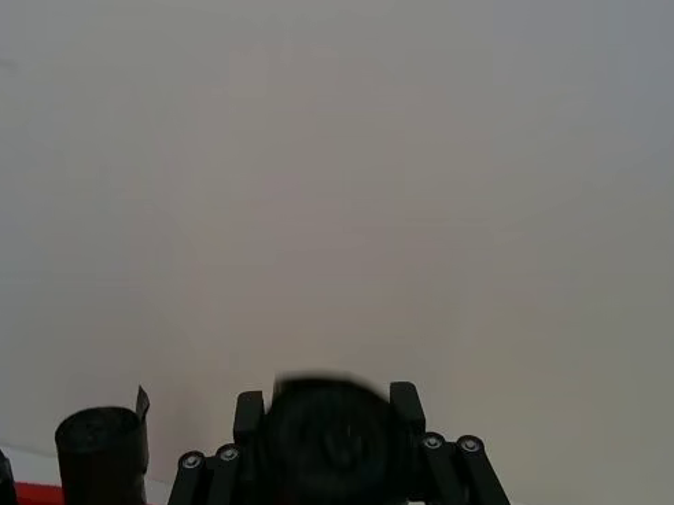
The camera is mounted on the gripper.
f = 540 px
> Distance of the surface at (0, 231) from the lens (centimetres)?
40.2 cm or so.
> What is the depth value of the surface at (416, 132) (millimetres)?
That's 314 mm.
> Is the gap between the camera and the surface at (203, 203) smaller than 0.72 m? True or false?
True.
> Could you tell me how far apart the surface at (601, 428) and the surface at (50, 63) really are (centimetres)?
Around 43.9 cm, point to point.
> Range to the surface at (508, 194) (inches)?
12.5 in from the camera.
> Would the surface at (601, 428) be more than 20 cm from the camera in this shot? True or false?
True.
